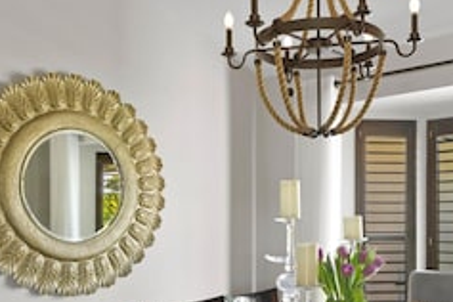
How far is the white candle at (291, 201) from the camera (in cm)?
227.0
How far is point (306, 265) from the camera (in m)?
2.18
